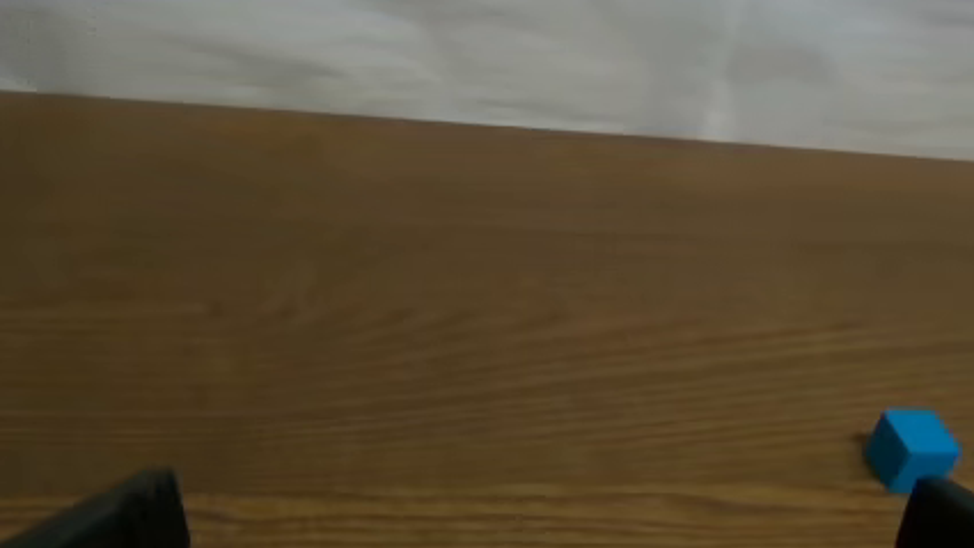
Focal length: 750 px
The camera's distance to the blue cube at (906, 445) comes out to 33.7 centimeters.
